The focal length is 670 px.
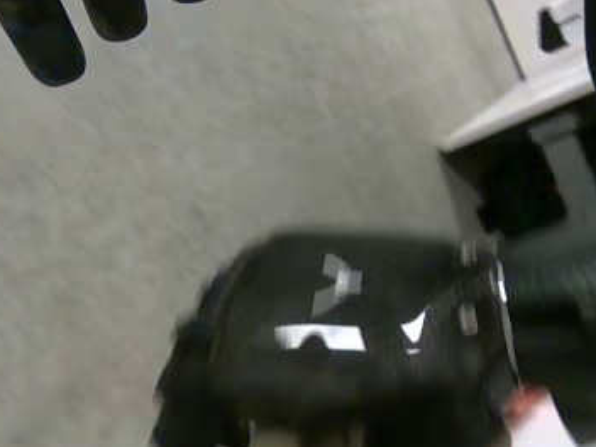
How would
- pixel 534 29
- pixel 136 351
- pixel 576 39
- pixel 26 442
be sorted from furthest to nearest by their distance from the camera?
pixel 534 29 → pixel 576 39 → pixel 136 351 → pixel 26 442

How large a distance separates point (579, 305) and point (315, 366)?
0.087 metres

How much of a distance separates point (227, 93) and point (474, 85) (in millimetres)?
1256

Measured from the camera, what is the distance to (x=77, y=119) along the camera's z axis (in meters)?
0.843

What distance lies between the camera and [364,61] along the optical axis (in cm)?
154.0

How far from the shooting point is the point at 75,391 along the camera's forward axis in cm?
72.6

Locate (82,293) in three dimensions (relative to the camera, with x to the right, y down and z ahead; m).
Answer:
(-0.248, 0.081, 0.769)

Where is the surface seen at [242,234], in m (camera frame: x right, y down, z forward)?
(-0.084, 0.017, 1.025)

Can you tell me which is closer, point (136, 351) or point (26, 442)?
point (26, 442)

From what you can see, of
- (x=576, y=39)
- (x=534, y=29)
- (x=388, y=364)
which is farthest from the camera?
(x=534, y=29)

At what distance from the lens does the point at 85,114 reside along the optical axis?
0.854 meters

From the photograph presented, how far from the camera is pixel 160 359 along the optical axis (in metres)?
0.827

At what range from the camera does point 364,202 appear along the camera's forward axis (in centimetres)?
134.7

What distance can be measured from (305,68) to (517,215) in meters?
0.824

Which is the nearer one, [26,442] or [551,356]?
[551,356]

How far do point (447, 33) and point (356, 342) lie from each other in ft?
6.689

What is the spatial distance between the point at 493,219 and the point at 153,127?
1.192 m

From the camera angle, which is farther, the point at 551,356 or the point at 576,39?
the point at 576,39

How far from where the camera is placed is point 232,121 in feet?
3.578

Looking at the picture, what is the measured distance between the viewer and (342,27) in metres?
1.504

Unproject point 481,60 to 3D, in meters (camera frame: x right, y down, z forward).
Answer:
(0.632, -0.563, 2.275)

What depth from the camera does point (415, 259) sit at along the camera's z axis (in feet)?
0.722

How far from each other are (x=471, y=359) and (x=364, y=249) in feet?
0.169
